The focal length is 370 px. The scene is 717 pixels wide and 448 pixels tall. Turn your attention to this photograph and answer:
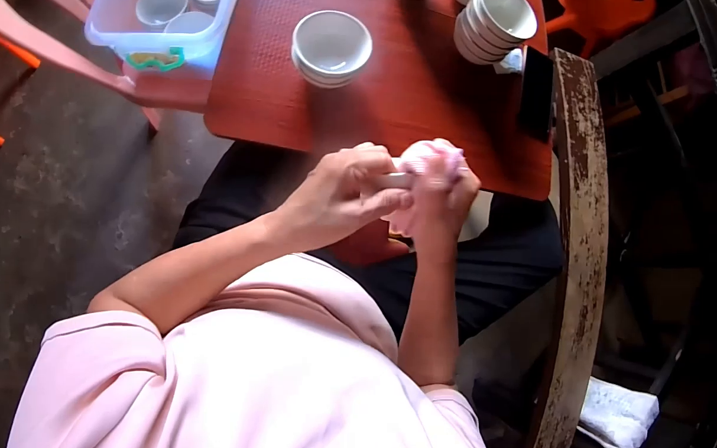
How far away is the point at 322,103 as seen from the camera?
498mm

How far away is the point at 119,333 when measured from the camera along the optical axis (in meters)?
0.231

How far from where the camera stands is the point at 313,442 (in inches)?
8.08

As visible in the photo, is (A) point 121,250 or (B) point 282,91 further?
(A) point 121,250

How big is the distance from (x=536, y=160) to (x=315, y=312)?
0.464 metres

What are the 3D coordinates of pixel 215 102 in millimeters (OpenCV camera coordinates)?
(-201, -170, 466)

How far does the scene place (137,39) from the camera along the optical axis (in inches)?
15.40

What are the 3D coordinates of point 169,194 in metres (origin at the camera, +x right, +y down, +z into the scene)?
(-0.570, -0.078, 0.992)

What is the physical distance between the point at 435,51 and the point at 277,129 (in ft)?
0.966

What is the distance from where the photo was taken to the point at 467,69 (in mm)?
555

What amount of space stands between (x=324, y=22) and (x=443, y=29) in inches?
9.68

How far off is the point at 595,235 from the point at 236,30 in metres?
0.775

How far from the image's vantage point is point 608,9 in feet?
3.242

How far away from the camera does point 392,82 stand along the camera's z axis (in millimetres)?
525

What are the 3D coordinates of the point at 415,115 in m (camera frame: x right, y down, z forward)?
(0.089, -0.165, 0.536)

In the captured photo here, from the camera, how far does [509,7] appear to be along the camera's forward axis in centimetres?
44.0

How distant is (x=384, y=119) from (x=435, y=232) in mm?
263

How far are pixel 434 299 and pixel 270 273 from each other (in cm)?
18.2

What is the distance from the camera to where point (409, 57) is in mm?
538
